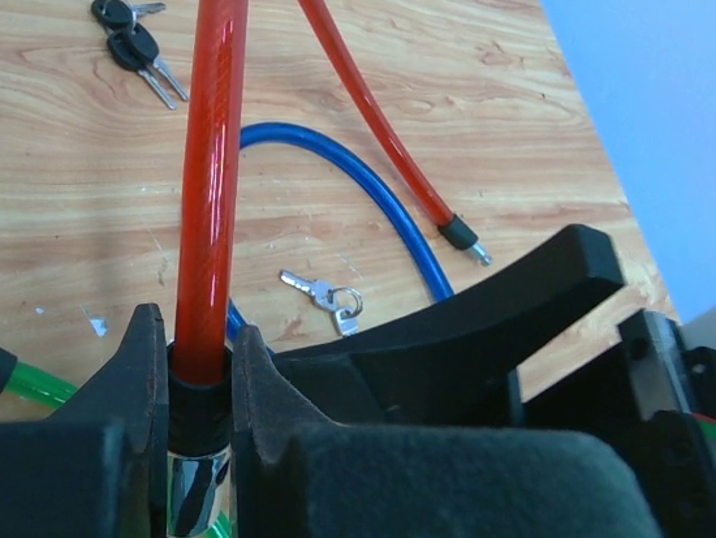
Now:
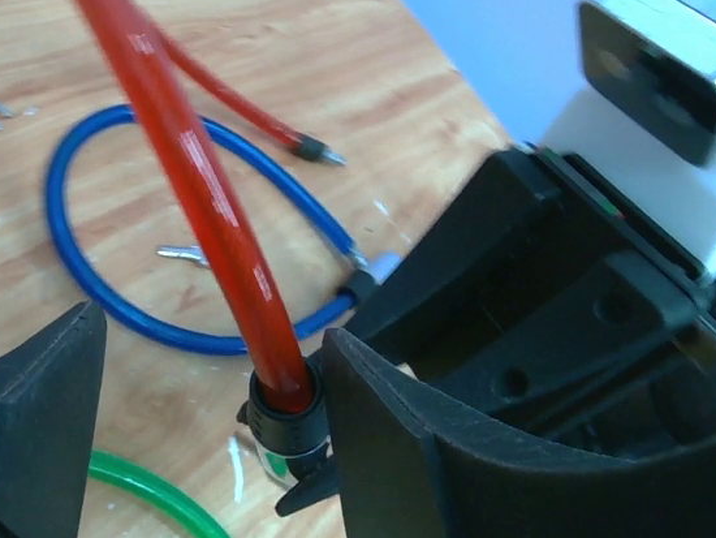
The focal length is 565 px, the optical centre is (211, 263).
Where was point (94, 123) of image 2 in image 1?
[259, 132]
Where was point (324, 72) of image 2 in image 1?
[492, 161]
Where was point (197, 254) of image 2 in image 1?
[315, 291]
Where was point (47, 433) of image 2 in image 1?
on the gripper
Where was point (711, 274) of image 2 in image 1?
out of view
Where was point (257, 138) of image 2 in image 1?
[406, 201]
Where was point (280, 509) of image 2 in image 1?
moved
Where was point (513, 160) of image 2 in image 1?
moved
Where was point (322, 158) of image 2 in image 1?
[465, 243]
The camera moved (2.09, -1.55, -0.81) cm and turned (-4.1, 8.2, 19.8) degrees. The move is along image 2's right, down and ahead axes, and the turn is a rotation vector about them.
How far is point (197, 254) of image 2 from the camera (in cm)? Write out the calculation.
Same point in image 1: (315, 291)
Lens distortion: small
Without the rotation = (315, 291) rotated by (4.1, -8.2, -19.8) degrees = (231, 229)
Parallax in x = 231 − 197 = 34 px
Pixels from centre = 231 − 211 = 20 px
Depth = (focal length × move right − pixels from centre × move ahead) ÷ parallax = (565 × 2.09 − 20 × (-0.81)) ÷ 34 = (1180.85 − (-16.2)) ÷ 34 = 1197.05 ÷ 34 = 35.2 cm
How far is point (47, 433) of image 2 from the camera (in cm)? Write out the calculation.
Same point in image 1: it moves with the camera, so can't triangulate
Depth ≈ 9.7 cm
